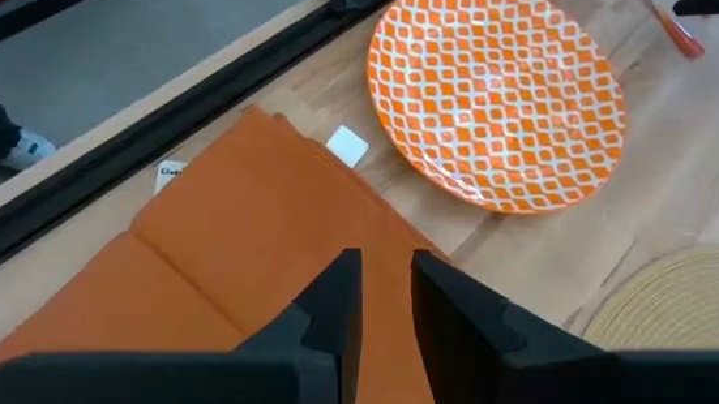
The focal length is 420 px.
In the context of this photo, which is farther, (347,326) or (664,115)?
(664,115)

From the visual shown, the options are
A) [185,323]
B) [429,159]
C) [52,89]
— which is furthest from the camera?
[52,89]

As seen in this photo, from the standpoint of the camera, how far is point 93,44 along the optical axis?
3.931 ft

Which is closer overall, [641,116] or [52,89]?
[641,116]

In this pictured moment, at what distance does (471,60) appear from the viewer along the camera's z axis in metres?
0.351

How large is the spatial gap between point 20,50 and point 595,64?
4.702 feet

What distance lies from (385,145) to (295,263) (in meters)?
0.112

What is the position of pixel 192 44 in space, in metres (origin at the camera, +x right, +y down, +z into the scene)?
(-0.504, -0.474, 1.257)

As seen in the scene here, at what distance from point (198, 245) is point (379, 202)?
0.121 metres

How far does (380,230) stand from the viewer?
28.9 centimetres

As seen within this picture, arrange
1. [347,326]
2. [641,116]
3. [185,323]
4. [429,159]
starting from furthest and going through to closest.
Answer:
[641,116] → [429,159] → [185,323] → [347,326]

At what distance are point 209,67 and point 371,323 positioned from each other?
0.217 meters

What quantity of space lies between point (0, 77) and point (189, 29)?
51.8 cm

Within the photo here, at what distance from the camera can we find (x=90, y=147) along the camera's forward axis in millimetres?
266

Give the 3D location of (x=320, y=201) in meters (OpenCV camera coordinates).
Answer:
(-0.027, 0.000, 0.286)

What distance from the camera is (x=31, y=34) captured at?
1.174m

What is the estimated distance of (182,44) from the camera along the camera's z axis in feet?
4.103

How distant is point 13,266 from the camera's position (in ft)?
0.803

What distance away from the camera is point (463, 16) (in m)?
0.361

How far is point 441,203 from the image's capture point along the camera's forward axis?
0.310m

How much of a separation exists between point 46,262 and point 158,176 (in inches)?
3.22

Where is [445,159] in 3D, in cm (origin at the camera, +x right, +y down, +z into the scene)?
(6.3, -3.1, 31.3)

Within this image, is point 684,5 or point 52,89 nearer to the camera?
point 684,5
